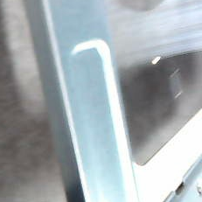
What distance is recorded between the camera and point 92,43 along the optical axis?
109 mm

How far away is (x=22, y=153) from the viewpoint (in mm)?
153

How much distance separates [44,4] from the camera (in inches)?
3.75

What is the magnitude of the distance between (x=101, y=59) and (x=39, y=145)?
0.07 m

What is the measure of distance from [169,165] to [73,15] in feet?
0.33

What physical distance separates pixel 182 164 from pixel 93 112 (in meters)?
0.10

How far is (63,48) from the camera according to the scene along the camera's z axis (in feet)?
0.32

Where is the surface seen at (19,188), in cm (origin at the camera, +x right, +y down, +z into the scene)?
(-3.2, 3.4, 15.1)

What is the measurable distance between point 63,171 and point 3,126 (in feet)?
0.16

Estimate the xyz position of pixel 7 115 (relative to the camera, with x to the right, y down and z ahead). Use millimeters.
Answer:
(-35, 6, 147)

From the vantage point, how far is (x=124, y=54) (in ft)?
0.68

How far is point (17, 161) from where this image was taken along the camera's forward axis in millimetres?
151

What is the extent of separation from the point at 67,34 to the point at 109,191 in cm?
4.4

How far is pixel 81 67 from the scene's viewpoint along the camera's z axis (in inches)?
4.10

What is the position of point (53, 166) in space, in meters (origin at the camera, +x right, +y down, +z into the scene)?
(-0.020, 0.029, 0.172)

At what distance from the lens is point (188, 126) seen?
0.23m

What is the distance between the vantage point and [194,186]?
185 mm
